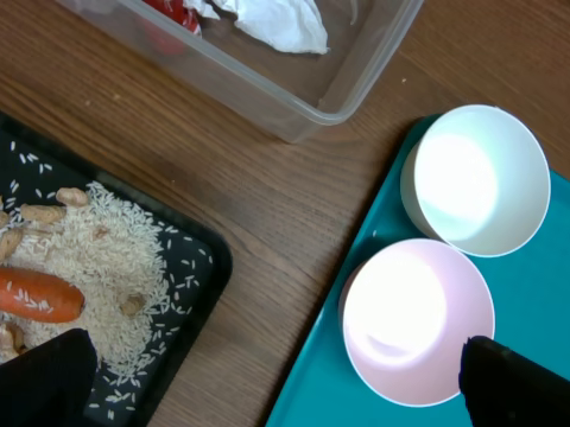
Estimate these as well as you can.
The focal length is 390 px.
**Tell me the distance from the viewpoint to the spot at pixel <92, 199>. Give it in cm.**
28.0 centimetres

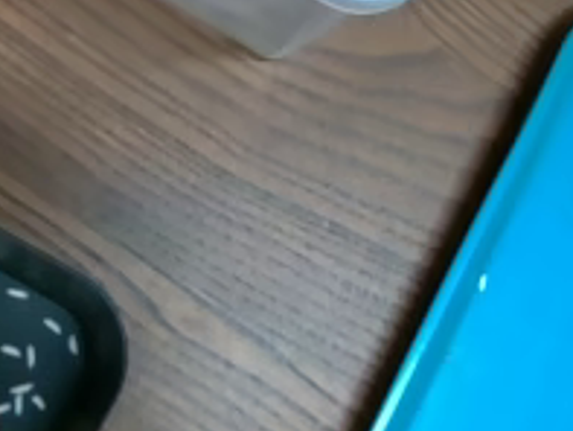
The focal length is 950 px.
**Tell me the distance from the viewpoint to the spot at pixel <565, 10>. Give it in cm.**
35.4 centimetres

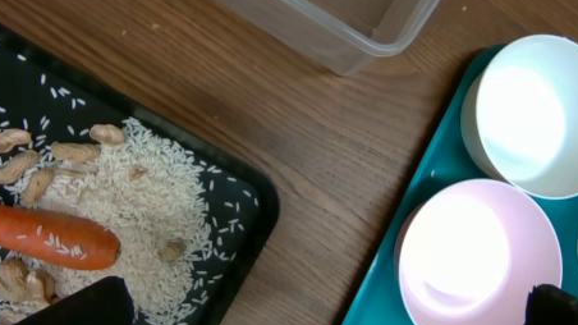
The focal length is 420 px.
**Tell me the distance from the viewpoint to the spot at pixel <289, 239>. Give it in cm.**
30.7 centimetres

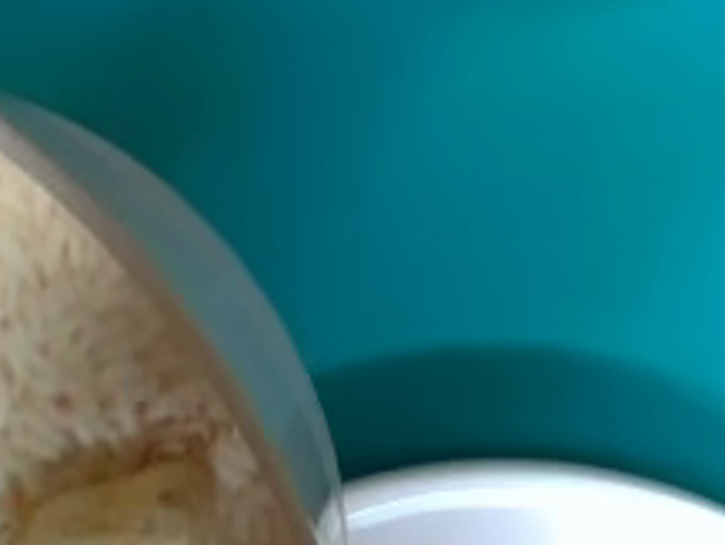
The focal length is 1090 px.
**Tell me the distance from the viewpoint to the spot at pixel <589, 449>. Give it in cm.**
22.0 centimetres

